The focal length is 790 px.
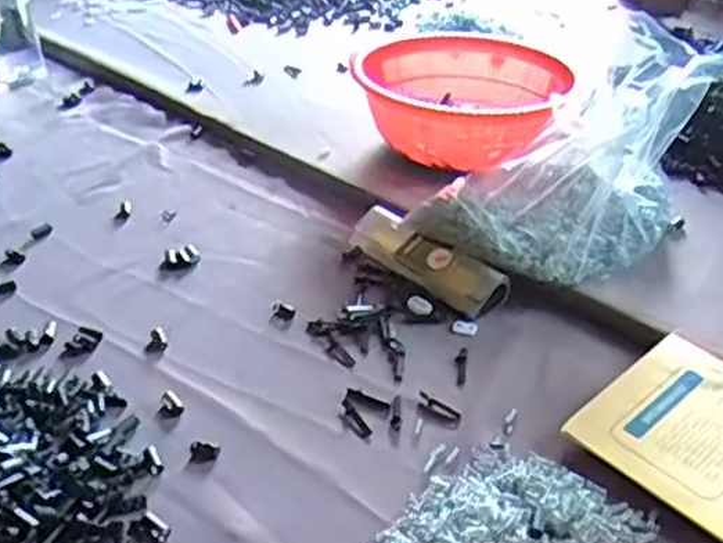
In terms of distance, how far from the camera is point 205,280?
70.3 centimetres

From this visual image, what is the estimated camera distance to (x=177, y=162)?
0.894 m

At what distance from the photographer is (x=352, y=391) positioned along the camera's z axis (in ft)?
1.880

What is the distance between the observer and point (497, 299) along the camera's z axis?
65.6 cm

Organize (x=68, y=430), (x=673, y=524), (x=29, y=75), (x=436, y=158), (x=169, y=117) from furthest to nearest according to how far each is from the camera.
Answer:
(x=29, y=75)
(x=169, y=117)
(x=436, y=158)
(x=68, y=430)
(x=673, y=524)

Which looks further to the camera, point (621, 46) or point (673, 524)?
point (621, 46)

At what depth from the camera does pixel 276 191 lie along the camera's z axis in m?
0.838

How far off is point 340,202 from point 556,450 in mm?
374

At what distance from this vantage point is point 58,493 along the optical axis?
1.549ft

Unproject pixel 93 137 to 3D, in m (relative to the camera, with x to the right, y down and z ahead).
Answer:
(-0.316, -0.158, 0.956)

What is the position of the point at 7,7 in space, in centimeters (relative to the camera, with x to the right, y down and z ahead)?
(-46.2, -34.5, 106.7)

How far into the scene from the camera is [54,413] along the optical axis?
0.548 meters

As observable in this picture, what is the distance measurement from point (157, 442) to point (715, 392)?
38.7 centimetres

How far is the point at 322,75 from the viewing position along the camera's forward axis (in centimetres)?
108.5

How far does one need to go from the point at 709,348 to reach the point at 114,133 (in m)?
0.704

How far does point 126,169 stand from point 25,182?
102 millimetres

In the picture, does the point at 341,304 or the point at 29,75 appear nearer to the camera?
the point at 341,304

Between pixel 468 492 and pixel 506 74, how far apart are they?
601mm

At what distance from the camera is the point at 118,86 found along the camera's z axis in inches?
42.08

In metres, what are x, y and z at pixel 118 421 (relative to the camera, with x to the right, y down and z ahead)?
(-0.164, 0.102, 0.542)

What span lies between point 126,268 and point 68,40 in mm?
640

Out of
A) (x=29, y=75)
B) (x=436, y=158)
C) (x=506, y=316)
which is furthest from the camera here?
(x=29, y=75)
